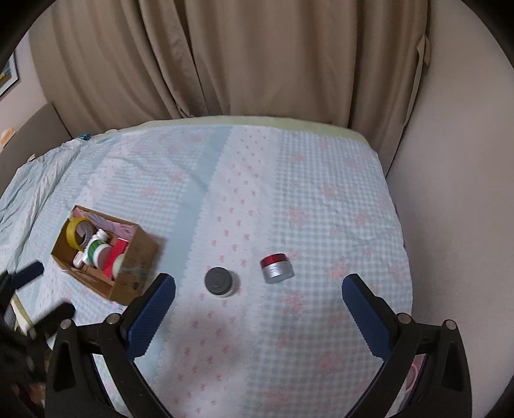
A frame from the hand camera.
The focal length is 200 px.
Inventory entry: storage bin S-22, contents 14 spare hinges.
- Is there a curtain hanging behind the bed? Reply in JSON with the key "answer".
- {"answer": "yes"}
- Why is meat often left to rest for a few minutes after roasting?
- Resting lets the juices settle back through the meat so less runs out when it is cut.
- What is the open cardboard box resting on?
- The open cardboard box is resting on the bed.
- If you measured straight from the item near [219, 281] to the item near [274, 258] with a ruler, what would you get?
- 105 millimeters
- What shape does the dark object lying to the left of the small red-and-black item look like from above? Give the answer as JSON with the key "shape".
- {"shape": "round"}
- The item near [219, 281] — how wide is it in reality?
- 53 millimeters
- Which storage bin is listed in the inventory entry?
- Bin S-22
